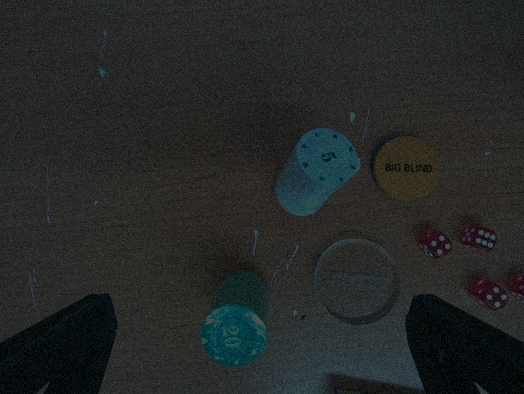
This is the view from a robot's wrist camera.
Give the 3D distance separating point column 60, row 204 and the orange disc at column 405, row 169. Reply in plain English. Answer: Between point column 60, row 204 and the orange disc at column 405, row 169, the distance is 26.8 centimetres.
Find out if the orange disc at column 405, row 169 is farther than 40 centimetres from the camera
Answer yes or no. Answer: no
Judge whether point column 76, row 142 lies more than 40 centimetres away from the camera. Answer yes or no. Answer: no
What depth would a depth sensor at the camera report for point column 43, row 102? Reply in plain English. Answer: The z-distance from the camera to point column 43, row 102 is 26.0 centimetres.
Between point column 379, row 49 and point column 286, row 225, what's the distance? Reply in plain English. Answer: The distance separating point column 379, row 49 and point column 286, row 225 is roughly 15.9 centimetres.
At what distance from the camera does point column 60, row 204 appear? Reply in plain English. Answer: Point column 60, row 204 sits 25.1 centimetres from the camera.
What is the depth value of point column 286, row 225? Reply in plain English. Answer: The camera sees point column 286, row 225 at a depth of 24.4 centimetres.
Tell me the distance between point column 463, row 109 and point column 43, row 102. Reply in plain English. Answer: Between point column 463, row 109 and point column 43, row 102, the distance is 33.7 centimetres.
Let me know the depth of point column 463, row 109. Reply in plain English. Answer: From the lens, point column 463, row 109 is about 24.7 centimetres away.
